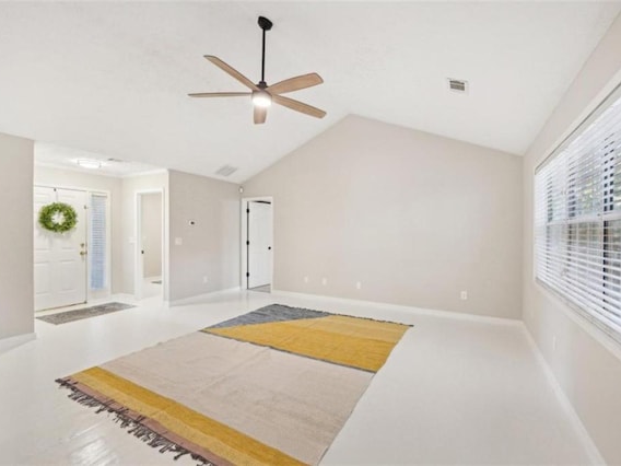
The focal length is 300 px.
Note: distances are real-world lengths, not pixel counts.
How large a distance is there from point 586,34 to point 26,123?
5081mm

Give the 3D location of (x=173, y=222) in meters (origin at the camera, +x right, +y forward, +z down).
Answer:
(-2.45, 5.36, -0.19)

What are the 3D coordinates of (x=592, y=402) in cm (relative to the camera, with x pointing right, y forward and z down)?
(171, 176, 102)

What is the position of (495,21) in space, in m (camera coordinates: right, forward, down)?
(1.10, 1.73, -1.25)

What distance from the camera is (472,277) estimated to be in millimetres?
4483

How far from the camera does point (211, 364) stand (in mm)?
2984

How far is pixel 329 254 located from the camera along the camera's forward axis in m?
5.67

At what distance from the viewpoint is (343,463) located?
1.73 metres

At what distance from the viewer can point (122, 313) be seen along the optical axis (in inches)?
193

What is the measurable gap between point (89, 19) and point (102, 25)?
0.10 meters

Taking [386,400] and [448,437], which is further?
[386,400]

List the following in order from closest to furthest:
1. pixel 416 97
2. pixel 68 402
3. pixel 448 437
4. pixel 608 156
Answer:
pixel 608 156
pixel 448 437
pixel 68 402
pixel 416 97

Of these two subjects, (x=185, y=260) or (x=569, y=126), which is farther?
(x=185, y=260)

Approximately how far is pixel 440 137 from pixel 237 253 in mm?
4688

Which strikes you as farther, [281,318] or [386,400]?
[281,318]

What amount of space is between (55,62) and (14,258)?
2.37 meters

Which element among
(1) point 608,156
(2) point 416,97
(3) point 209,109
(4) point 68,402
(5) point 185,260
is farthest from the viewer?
(5) point 185,260

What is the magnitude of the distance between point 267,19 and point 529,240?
12.9 ft

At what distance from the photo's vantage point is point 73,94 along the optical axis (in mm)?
3155

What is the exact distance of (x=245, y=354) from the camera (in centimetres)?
323

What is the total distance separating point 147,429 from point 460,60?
3501mm

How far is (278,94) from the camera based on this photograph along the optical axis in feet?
9.05

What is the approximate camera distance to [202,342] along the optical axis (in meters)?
3.57
